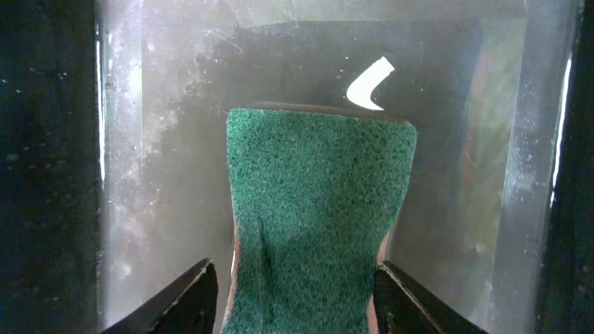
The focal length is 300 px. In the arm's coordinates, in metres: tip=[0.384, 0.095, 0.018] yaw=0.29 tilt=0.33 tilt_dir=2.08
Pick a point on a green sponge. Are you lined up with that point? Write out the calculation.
Green sponge: at (320, 165)
Spot straight below the gripper: (293, 276)
Offset right in the image ≈ 0.008 m
Offset up in the image ≈ 0.036 m
Image right, in the arm's axes = (cos(yaw), sin(yaw)) = (cos(0.29), sin(0.29)) = (0.958, 0.286)
Image up, in the arm's axes = (-sin(yaw), cos(yaw)) = (-0.286, 0.958)
Move = offset right × image right + offset up × image up = 0.008 × (0.958, 0.286) + 0.036 × (-0.286, 0.958) = (-0.003, 0.037) m
Goal = tip + move = (0.384, 0.095) + (-0.003, 0.037) = (0.381, 0.132) m
Length of the move = √((-0.003)² + 0.037²) = 0.037 m
Lined up (within 0.02 m)? 0.037 ≥ 0.02, so no
